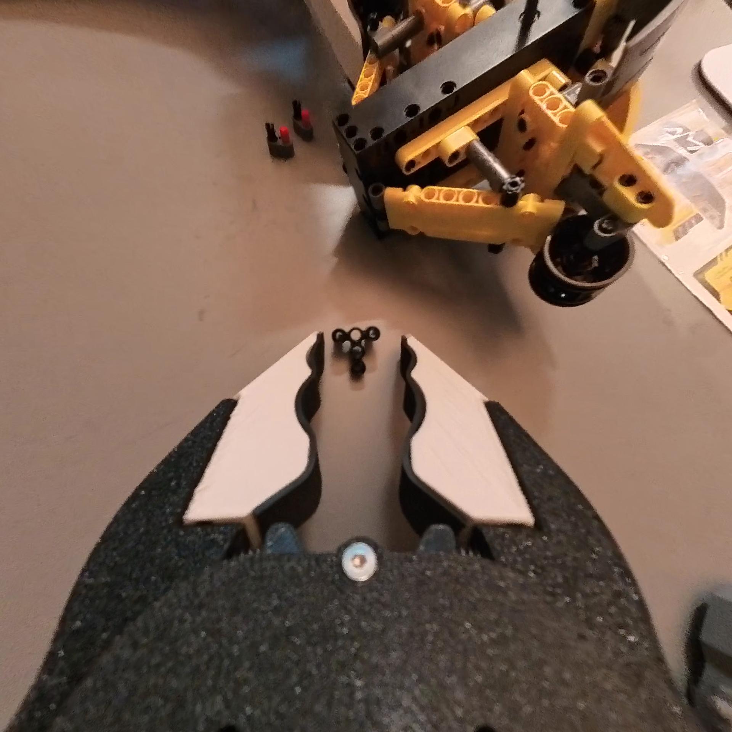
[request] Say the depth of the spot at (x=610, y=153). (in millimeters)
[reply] 99 mm
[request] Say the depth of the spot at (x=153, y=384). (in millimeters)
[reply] 149 mm
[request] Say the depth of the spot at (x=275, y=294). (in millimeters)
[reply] 166 mm
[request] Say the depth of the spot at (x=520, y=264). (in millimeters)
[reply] 183 mm
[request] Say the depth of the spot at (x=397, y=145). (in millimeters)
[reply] 129 mm
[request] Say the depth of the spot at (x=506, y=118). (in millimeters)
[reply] 128 mm
